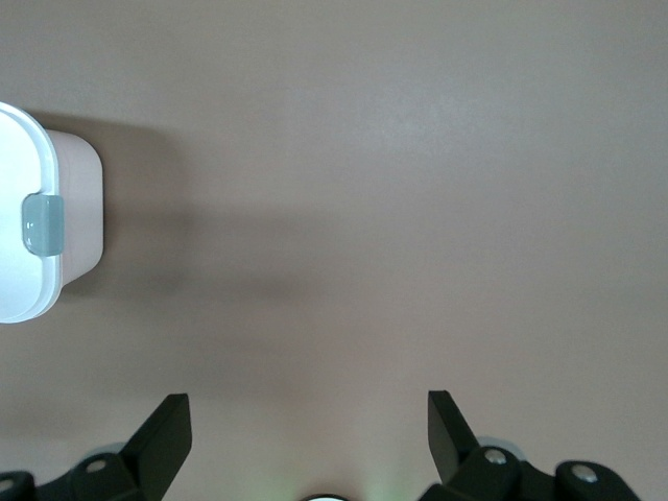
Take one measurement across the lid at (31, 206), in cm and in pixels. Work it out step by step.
True size ~ 22.0 cm
Edge pixels: (31, 117), (31, 317)
Size in the image = 317 - 117 = 200 px
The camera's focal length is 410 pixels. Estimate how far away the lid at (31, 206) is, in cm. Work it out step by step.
Depth = focal length * true size / size in the image = 410 * 22.0 / 200 = 45.1 cm
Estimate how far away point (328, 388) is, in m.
0.633
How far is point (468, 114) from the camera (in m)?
0.539
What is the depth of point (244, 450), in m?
0.661
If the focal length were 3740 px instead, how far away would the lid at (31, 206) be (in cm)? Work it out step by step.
Depth = focal length * true size / size in the image = 3740 * 22.0 / 200 = 411.4 cm
